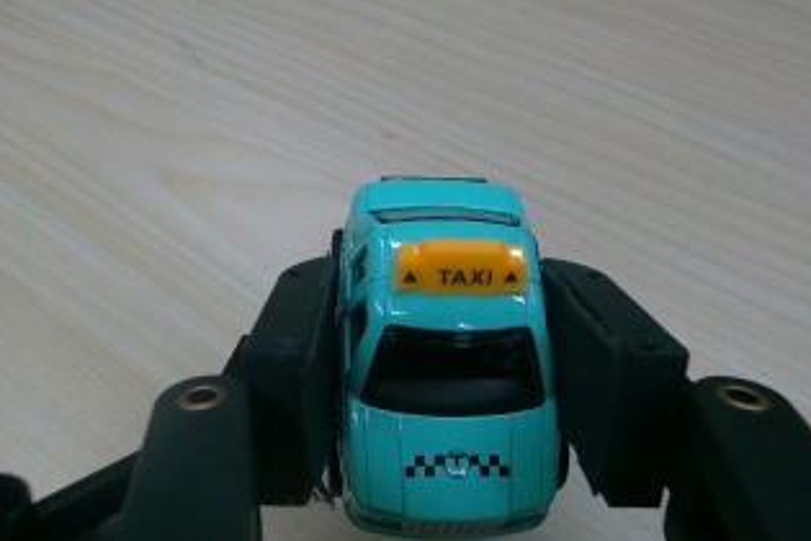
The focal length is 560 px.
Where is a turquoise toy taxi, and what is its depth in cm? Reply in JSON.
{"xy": [449, 446], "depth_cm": 7.5}
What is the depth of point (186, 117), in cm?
20.2
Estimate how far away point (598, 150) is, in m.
0.200
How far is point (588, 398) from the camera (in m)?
0.075
